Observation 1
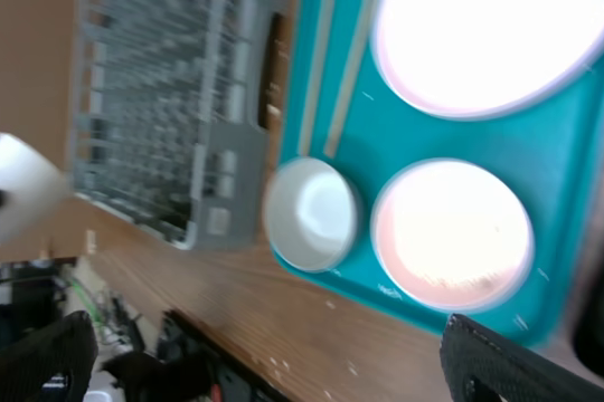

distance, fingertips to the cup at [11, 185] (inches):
12.8
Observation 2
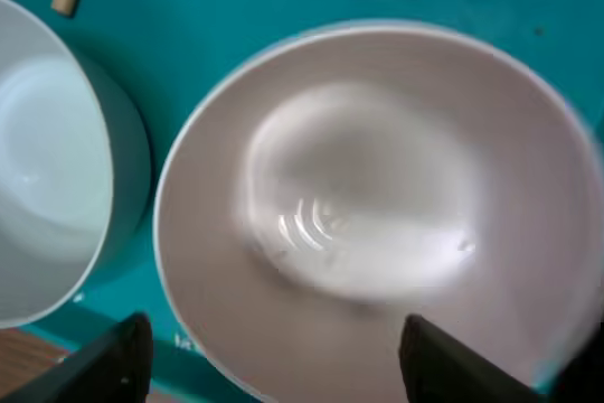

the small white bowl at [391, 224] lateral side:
right
